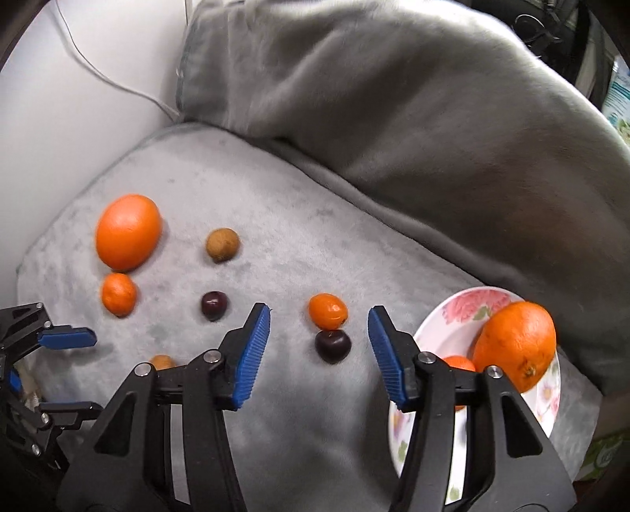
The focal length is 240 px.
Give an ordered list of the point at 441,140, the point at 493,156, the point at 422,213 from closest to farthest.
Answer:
the point at 493,156
the point at 441,140
the point at 422,213

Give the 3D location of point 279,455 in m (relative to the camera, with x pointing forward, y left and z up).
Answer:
(0.115, 0.024, -0.136)

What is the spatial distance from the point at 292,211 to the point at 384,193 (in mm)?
91

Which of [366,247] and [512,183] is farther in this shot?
[366,247]

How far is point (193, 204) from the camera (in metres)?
0.23

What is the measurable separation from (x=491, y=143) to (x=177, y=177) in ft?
1.04

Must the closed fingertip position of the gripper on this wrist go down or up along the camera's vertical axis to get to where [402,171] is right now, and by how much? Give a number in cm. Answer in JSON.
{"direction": "up", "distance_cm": 10.3}

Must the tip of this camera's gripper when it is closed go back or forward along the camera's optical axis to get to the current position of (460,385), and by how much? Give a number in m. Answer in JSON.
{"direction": "back", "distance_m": 0.067}

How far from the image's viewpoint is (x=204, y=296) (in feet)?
0.52

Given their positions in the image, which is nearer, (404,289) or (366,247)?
(404,289)

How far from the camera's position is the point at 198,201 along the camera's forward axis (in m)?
0.23

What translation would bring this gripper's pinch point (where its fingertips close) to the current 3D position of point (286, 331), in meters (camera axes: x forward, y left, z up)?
(0.038, 0.023, -0.023)

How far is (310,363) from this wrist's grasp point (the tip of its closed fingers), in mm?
50

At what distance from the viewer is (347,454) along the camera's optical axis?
11.7 centimetres

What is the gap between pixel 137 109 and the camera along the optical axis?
0.26 m

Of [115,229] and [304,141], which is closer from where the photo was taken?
[115,229]

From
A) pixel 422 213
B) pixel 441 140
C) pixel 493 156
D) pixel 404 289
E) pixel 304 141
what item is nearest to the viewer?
pixel 493 156

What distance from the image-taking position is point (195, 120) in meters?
0.32

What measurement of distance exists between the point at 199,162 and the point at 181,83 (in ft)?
0.46

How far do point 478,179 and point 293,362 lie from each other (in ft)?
0.61

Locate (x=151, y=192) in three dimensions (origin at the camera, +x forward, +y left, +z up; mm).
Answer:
(239, 199, 69)

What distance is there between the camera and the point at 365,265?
200mm

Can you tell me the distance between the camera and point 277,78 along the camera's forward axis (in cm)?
19.5

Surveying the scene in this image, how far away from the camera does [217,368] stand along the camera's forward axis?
69mm

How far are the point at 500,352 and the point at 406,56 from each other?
0.690ft

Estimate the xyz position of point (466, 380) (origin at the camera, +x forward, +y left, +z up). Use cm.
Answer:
(6.4, -5.3, -4.6)

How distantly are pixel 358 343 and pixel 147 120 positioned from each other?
0.44m
